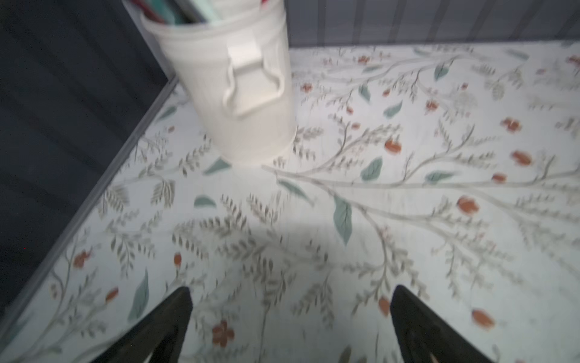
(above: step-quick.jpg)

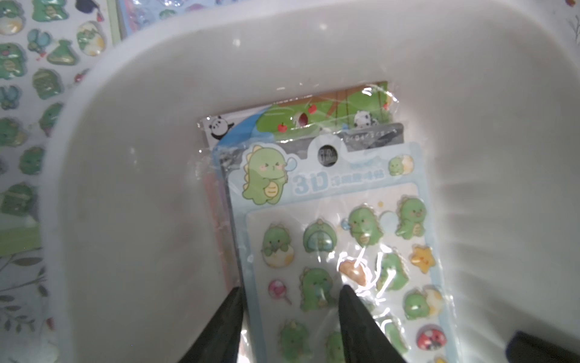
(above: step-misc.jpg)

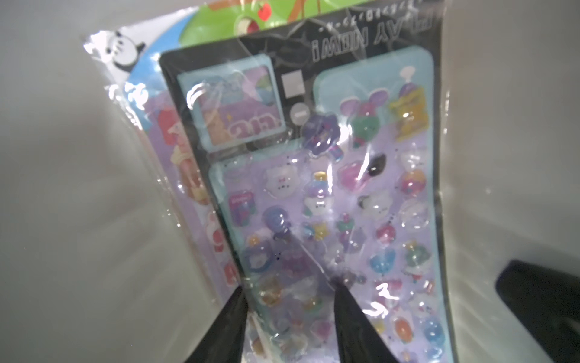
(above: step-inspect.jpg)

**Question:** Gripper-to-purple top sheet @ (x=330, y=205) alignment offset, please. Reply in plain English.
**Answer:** You point straight at the purple top sheet @ (x=330, y=205) after moving 1.6 cm right and 4.2 cm up.

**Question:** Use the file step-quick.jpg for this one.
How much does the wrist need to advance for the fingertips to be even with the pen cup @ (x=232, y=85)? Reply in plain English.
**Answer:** For the fingertips to be even with the pen cup @ (x=232, y=85), the arm must advance 7.7 cm.

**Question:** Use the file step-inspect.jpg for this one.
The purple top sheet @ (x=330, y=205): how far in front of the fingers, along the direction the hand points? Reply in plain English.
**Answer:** Only counting the approach direction, the purple top sheet @ (x=330, y=205) is forward of the fingertip plane by 0.8 cm.

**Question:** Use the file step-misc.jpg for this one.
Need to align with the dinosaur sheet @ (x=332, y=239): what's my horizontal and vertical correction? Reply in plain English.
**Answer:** The horizontal and vertical correction to target the dinosaur sheet @ (x=332, y=239) is 1.8 cm right and 3.0 cm up.

